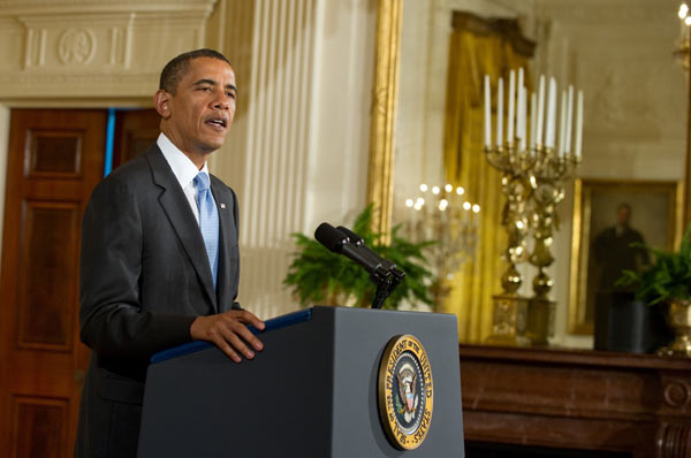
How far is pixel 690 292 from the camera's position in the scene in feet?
27.4

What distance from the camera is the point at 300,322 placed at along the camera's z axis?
291 cm

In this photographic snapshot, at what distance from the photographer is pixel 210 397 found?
120 inches

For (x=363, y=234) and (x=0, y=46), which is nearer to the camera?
(x=363, y=234)

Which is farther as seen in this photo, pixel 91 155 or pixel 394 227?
pixel 91 155

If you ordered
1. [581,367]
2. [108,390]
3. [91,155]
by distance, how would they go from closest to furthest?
1. [108,390]
2. [581,367]
3. [91,155]

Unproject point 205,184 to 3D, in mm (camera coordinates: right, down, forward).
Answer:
(-307, -97, 3961)

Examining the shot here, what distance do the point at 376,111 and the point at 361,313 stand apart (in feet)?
21.3

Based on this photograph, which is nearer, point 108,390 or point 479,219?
point 108,390

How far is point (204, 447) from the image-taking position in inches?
120

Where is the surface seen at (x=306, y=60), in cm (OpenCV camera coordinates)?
(-21, -90, 963)

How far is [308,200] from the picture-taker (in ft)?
30.9

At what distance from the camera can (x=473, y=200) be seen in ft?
31.4

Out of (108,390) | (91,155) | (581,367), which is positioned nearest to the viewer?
(108,390)

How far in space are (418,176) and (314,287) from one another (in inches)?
40.4

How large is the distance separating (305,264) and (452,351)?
17.5 ft

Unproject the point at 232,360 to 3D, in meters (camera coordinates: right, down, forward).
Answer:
(-0.19, 0.22, 3.02)

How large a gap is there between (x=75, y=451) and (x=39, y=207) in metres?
7.55

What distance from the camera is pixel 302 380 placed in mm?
2885

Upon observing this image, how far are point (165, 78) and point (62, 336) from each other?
7150 mm

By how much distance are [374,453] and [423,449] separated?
12.7 inches

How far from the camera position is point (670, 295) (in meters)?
8.37

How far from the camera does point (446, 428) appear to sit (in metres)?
3.47
